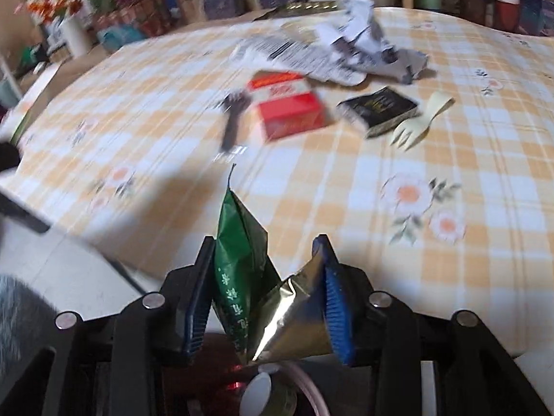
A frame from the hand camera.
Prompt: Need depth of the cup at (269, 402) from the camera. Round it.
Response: 32 cm

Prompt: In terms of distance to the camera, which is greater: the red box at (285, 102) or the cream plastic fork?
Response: The red box

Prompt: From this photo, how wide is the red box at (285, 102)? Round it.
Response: 6 cm

